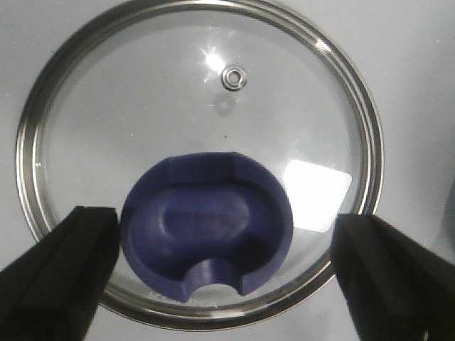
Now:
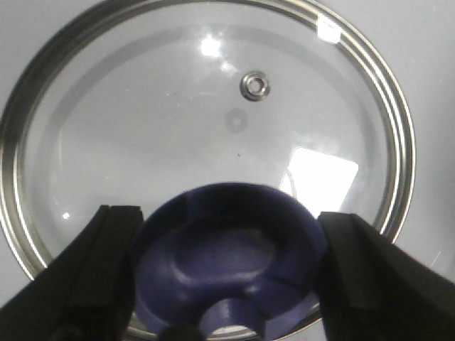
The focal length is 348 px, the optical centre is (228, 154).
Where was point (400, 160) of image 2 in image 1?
[371, 149]
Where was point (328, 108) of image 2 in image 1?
[302, 100]
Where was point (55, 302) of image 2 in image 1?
on the gripper
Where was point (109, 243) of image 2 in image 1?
on the gripper
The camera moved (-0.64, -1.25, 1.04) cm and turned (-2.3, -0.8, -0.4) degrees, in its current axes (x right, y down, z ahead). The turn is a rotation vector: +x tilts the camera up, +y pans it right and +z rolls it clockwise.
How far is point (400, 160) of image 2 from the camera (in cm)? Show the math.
Match in image 1: (371, 149)
Lens distortion: small
With the camera's turn undone = (371, 149) rotated by (2.3, 0.8, 0.4) degrees = (377, 136)
Parallax in y = 136 - 160 = -24 px
Pixels from centre = 136 - 154 = -18 px
Depth = (focal length · move down - pixels from centre · move ahead) / parallax = (348 · (-1.25) - (-18) · 1.04) / (-24) = (-435 - (-18.72)) / (-24) = -416.28 / (-24) = 17.3 cm
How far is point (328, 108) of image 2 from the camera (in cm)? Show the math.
Match in image 1: (302, 100)
Lens distortion: small
With the camera's turn undone = (302, 100) rotated by (2.3, 0.8, 0.4) degrees = (308, 86)
Parallax in y = 86 - 108 = -22 px
Pixels from centre = 86 - 154 = -68 px
Depth = (focal length · move down - pixels from centre · move ahead) / parallax = (348 · (-1.25) - (-68) · 1.04) / (-22) = (-435 - (-70.72)) / (-22) = -364.28 / (-22) = 16.6 cm
